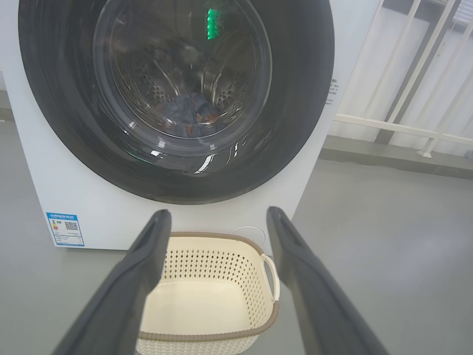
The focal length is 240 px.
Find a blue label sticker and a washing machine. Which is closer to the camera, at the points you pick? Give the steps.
Blue label sticker: at (64, 222), depth: about 53.1 cm
Washing machine: at (145, 104), depth: about 44.7 cm
Compare the depths: 44.7 < 53.1
Closer to the camera: washing machine
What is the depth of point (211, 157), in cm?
46.6
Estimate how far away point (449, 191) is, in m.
1.283
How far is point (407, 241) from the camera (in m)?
0.851
